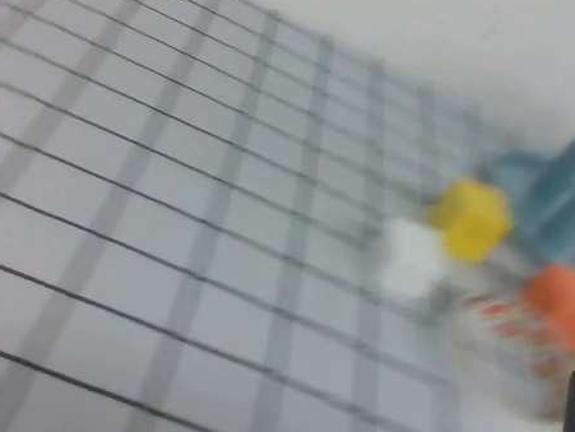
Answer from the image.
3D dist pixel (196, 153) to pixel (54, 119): 78 mm.
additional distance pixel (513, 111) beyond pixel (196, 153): 267 mm.
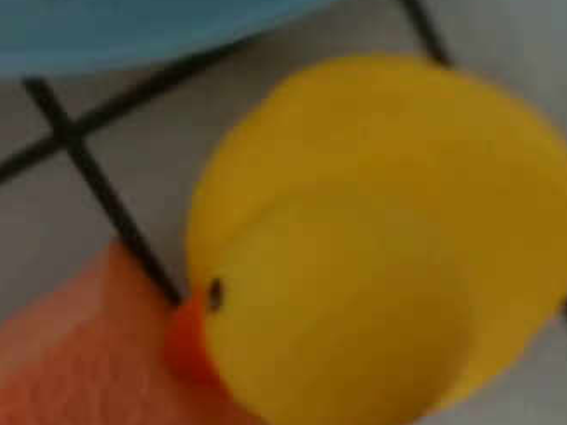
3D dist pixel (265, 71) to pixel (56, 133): 31 mm.
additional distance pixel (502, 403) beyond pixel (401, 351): 52 mm.
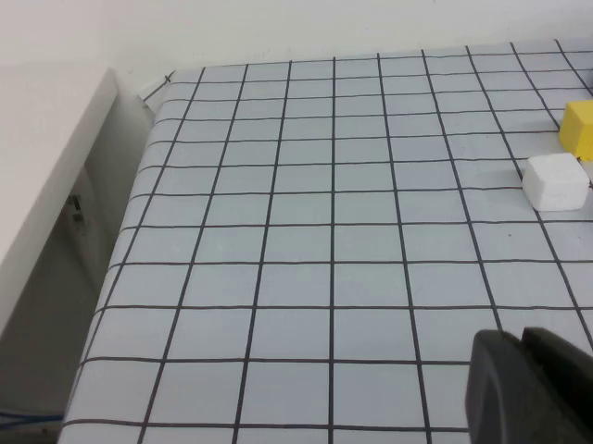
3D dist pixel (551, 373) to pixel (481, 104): 479 mm.
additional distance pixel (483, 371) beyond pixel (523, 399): 23 mm.
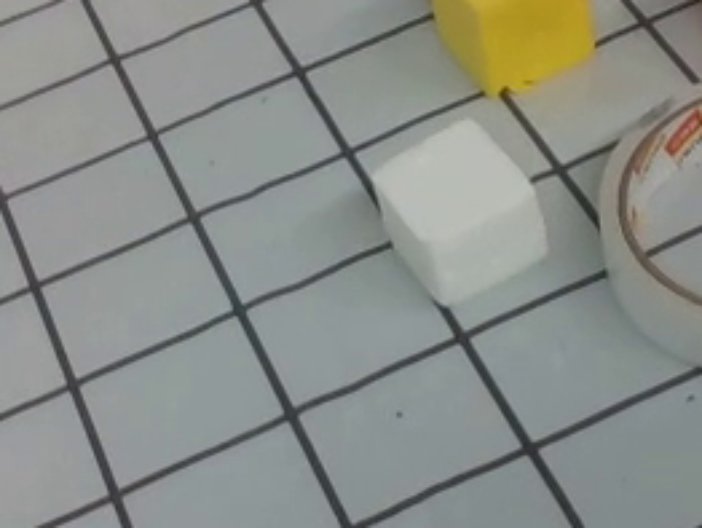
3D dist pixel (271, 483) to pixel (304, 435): 16 mm.
